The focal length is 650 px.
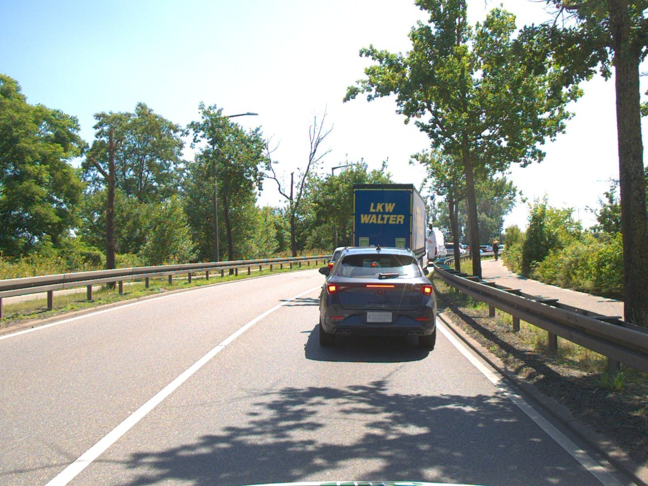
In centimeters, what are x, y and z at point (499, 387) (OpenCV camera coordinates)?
(189, 148, 699)

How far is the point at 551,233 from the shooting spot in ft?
88.1

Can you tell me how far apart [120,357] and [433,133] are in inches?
519

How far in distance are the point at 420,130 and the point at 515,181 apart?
10531 mm

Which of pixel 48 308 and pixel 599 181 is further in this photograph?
pixel 599 181

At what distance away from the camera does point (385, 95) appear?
20.0 m

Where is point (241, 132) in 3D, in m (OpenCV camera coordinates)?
(-3.80, -4.84, 30.11)

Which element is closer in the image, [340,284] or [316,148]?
[340,284]

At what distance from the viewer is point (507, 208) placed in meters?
27.8

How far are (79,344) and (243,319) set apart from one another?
3818mm

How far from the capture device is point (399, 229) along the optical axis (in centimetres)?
2760

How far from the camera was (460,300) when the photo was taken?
52.4 feet

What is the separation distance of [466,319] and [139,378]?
6656 mm

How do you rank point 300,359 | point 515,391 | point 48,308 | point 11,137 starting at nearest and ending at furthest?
point 515,391, point 300,359, point 48,308, point 11,137

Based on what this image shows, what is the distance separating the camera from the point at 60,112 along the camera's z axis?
125 feet

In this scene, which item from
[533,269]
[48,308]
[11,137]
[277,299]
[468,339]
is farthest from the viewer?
[11,137]

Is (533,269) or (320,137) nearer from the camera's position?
(533,269)

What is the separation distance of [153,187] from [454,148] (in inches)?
1680

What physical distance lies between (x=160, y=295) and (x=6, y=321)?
6.72m

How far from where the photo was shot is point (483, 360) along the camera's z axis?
8.68 meters

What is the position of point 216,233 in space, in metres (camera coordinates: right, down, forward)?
(-6.30, -0.53, 38.41)

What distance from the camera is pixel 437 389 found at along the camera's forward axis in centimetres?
694

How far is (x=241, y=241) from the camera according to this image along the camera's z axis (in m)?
45.7
